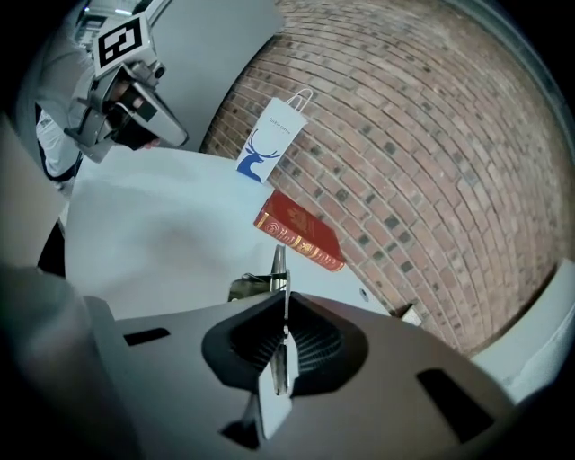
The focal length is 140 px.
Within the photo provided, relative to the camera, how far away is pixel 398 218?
1.284 ft

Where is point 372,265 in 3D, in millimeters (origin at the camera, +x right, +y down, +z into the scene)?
(324, 146, 465)

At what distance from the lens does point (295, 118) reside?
37.1 centimetres

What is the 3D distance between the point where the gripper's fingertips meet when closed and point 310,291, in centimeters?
20.2

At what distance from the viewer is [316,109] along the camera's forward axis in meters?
0.421

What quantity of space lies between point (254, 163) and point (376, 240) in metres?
0.518

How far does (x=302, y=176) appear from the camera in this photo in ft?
1.685

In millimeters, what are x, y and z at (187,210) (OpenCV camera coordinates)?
(-195, -33, 226)

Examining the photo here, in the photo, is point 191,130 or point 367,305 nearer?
point 367,305

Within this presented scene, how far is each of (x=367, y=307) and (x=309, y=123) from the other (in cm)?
69.4

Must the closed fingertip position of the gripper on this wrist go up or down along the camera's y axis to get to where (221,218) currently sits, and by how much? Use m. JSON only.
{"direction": "up", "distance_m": 0.072}

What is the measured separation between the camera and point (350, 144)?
40.7 cm

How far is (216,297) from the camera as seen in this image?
0.165m

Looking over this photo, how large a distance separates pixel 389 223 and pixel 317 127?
43.9 centimetres

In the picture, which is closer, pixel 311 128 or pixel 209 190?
pixel 209 190

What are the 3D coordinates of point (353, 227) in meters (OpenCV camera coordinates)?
(0.240, 0.001, 0.471)

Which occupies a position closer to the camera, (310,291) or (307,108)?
(310,291)

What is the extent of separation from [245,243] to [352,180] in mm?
405

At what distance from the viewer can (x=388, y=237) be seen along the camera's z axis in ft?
1.376

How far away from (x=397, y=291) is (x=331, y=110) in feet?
2.471

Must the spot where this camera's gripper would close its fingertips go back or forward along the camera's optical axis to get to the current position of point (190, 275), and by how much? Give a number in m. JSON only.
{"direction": "forward", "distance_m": 0.056}

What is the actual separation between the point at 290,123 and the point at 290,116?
23mm

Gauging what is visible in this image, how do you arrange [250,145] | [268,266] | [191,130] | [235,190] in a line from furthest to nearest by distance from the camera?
[191,130]
[250,145]
[235,190]
[268,266]

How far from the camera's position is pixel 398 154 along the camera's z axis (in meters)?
0.345

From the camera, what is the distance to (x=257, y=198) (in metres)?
0.420

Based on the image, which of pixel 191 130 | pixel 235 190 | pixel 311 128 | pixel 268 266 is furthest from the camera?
pixel 191 130

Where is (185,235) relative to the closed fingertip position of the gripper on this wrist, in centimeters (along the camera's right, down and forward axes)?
(-16.3, -3.9, 8.8)
